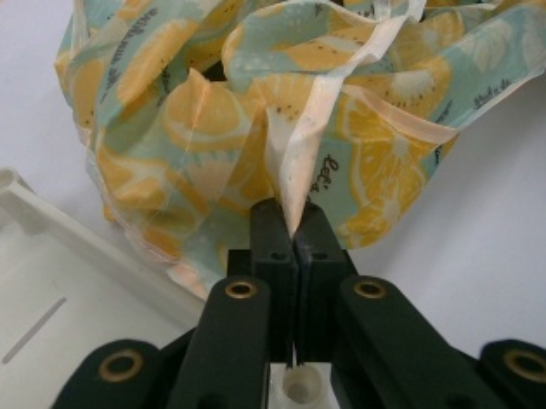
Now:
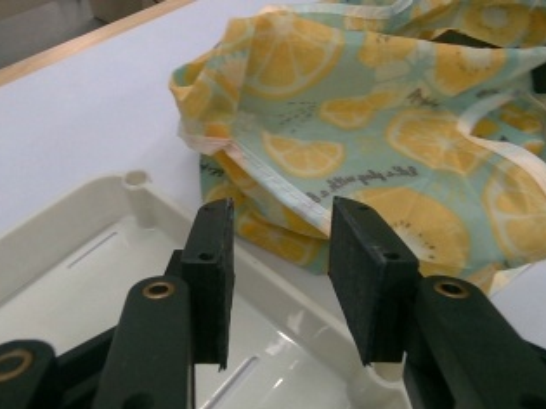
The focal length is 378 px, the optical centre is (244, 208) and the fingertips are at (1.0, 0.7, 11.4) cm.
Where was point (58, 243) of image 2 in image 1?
out of view
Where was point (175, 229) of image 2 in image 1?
[63, 233]
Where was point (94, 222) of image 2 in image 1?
out of view
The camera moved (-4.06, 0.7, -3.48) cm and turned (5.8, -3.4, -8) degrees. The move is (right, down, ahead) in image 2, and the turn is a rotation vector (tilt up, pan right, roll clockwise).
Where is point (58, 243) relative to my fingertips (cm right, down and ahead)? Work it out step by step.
Same point in image 1: out of view, so can't triangulate
Depth by eye ≈ 22.1 cm
Right of the camera = (x - centre x) · depth / focal length = (58 - 244) · 22.1 / 378 = -10.9 cm
Down from the camera = (y - centre y) · depth / focal length = (243 - 208) · 22.1 / 378 = 2.0 cm
Offset = (right, down, depth) - fingertips = (-10.9, 2.0, 22.1) - (1.0, 0.7, 11.4) = (-11.9, 1.3, 10.7) cm
Would closing now pinch that exact spot? no
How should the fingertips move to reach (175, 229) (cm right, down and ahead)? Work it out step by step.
Same point in image 1: (63, 233)
Lens distortion: small
With the camera's turn undone = (63, 233) rotated by (-5.8, 3.4, 8) degrees = (84, 247)
Disparity in x = 84 - 175 = -91 px
Pixels from centre = 84 - 244 = -160 px
Depth = (focal length · move right - pixels from centre · move ahead) / disparity = (378 · (-4.06) - (-160) · (-3.48)) / (-91) = (-1534.68 - 556.8) / (-91) = -2091.48 / (-91) = 23.0 cm
Right of the camera = (x - centre x) · depth / focal length = (175 - 244) · 23.0 / 378 = -4.2 cm
Down from the camera = (y - centre y) · depth / focal length = (229 - 208) · 23.0 / 378 = 1.3 cm
Offset = (right, down, depth) - fingertips = (-4.2, 1.3, 23.0) - (1.0, 0.7, 11.4) = (-5.2, 0.6, 11.6) cm
Would closing now pinch that exact spot? no
